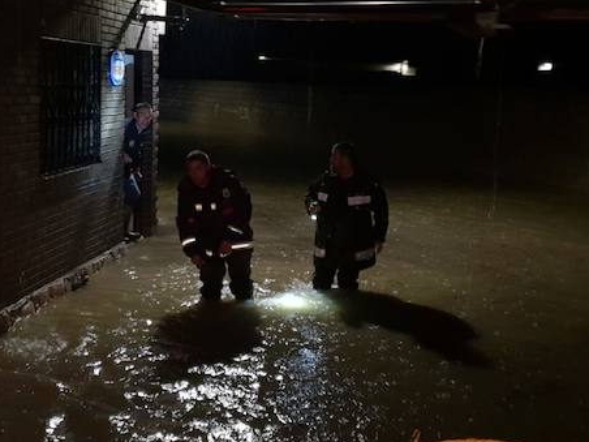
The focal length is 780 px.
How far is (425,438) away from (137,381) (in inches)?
82.9

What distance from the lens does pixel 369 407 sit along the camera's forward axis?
5443 mm

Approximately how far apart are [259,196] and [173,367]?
8.38 metres

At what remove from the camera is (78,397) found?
5382 millimetres

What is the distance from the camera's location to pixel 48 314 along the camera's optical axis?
700 centimetres

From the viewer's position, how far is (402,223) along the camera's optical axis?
40.3 ft

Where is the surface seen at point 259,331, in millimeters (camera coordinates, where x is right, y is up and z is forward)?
(-300, -966, 6787)

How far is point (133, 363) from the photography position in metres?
6.01

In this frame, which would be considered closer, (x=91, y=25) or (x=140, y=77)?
(x=91, y=25)

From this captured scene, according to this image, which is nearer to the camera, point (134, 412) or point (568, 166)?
point (134, 412)

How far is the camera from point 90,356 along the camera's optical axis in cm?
611

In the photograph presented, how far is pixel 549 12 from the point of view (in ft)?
16.0

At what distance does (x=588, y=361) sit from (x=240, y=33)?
2327 centimetres

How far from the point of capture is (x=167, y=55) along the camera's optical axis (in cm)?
2917

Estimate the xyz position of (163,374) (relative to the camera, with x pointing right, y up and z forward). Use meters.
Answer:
(-0.97, -1.14, 5.81)

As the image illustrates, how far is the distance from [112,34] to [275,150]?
44.3ft

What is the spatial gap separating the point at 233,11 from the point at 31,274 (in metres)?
3.07

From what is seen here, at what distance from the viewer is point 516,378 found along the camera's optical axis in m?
6.04

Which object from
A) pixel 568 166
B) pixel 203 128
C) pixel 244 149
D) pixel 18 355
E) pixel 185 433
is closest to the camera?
pixel 185 433

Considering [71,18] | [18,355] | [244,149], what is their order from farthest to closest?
1. [244,149]
2. [71,18]
3. [18,355]

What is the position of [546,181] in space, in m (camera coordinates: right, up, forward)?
(5.65, 0.88, 17.26)

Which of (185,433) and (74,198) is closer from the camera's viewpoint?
(185,433)

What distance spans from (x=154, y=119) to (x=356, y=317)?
4187mm
